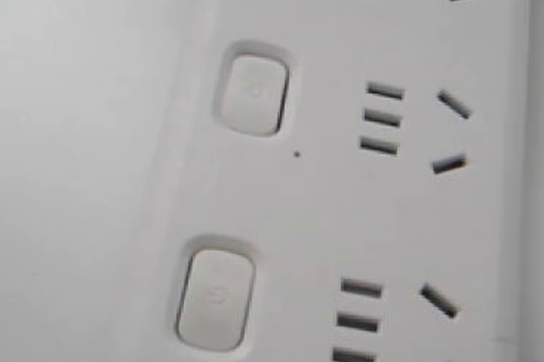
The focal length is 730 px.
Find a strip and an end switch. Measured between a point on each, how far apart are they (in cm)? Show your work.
Strip: pixel (335, 229), depth ≈ 13.2 cm
End switch: pixel (215, 297), depth ≈ 12.3 cm
Difference in the image plane ≈ 2.4 cm
Depth difference = 13.2 - 12.3 = 0.9 cm
Straight-line distance = √(difference in the image plane² + depth difference²) = √(2.4² + 0.9²) = 2.6 cm
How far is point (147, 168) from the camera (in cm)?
16.5
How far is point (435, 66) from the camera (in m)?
0.148
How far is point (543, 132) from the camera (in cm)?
18.6
